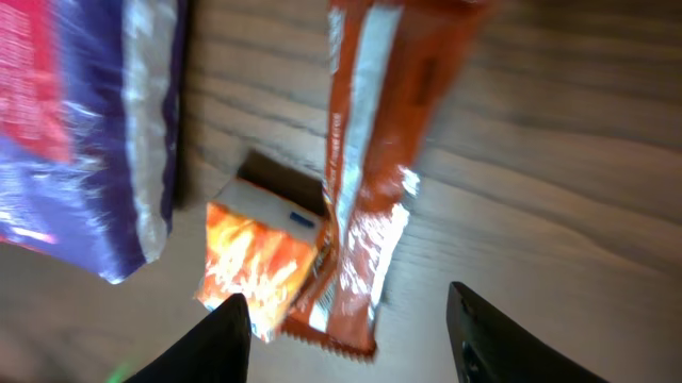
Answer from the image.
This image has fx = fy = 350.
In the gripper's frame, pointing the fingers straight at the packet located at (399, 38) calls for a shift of 2 cm to the right and 7 cm up.
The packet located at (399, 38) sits 8 cm from the gripper's fingertips.
